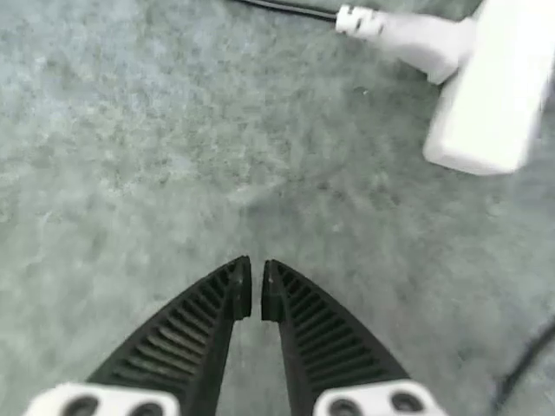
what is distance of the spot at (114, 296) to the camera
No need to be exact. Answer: around 13 centimeters
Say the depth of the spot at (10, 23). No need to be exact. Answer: around 12 centimeters
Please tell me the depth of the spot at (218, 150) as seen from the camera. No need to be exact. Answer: around 13 centimeters
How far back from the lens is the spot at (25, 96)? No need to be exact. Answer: around 12 centimeters
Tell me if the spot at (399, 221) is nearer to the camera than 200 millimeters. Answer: yes
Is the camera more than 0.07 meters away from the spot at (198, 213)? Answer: yes
